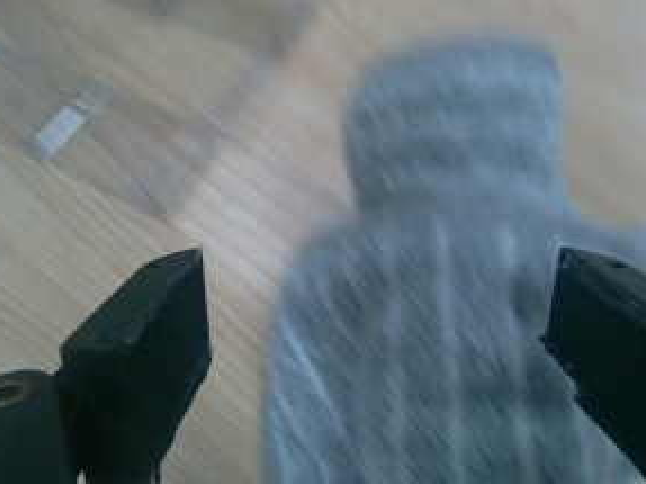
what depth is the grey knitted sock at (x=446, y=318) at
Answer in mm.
Looking through the camera, the grey knitted sock at (x=446, y=318) is about 176 mm away.

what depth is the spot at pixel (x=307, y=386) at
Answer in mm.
Looking through the camera, the spot at pixel (x=307, y=386) is about 178 mm away.

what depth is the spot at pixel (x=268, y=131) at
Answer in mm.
Looking through the camera, the spot at pixel (x=268, y=131) is about 226 mm away.

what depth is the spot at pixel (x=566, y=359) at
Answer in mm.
Looking through the camera, the spot at pixel (x=566, y=359) is about 91 mm away.

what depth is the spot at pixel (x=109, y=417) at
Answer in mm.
Looking through the camera, the spot at pixel (x=109, y=417) is about 66 mm away.

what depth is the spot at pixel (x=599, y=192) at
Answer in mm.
Looking through the camera, the spot at pixel (x=599, y=192) is about 196 mm away.

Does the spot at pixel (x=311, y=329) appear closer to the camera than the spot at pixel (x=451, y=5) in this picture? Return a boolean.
True

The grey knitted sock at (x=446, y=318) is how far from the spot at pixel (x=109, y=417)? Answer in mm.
Measured point to point, the spot at pixel (x=109, y=417) and the grey knitted sock at (x=446, y=318) are 132 mm apart.

